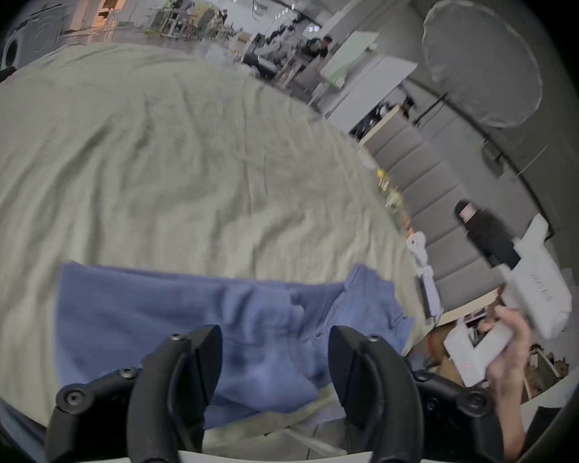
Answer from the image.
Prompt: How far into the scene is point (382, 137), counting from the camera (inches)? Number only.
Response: 41.5

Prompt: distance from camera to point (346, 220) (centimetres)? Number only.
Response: 42.5

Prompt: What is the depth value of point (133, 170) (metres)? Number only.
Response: 0.172

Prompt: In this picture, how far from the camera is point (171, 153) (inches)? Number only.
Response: 8.7

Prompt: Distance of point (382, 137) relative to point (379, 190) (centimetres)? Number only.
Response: 59.5

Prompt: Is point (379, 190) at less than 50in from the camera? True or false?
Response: true

